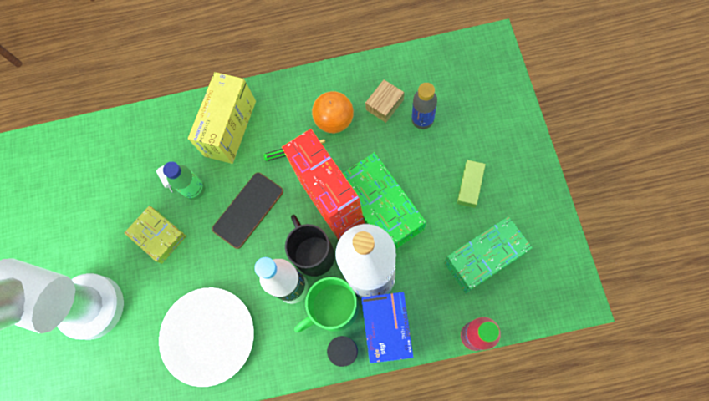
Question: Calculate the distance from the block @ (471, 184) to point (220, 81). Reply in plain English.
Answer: Roughly 20.6 inches.

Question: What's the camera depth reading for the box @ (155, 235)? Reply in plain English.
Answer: 41.0 inches, roughly.

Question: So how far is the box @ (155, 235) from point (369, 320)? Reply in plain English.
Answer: My estimate is 18.4 inches.

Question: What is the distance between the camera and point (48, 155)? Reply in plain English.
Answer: It's roughly 44.7 inches from the lens.

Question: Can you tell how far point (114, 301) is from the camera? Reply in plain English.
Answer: Somewhere near 39.5 inches.

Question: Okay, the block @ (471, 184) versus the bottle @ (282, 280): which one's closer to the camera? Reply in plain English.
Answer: Pretty sure it's the bottle.

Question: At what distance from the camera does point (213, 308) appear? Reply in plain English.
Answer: Looks like 40.0 inches.

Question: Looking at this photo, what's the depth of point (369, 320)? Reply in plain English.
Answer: Roughly 33.2 inches.

